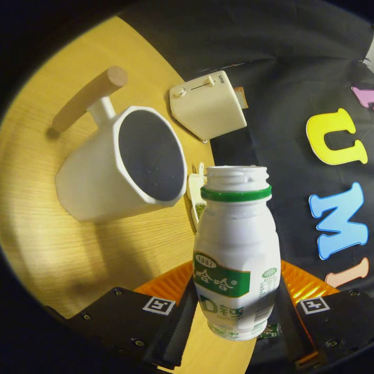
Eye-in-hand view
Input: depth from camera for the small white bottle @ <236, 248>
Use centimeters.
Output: I'd estimate 8 centimeters.
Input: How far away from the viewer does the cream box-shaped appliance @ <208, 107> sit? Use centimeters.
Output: 40 centimeters.
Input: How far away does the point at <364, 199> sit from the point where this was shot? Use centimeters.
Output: I'd estimate 48 centimeters.
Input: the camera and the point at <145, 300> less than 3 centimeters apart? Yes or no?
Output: No
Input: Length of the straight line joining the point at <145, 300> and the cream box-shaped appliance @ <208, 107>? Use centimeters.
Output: Approximately 45 centimeters.
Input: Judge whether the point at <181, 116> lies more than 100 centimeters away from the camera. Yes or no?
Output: No
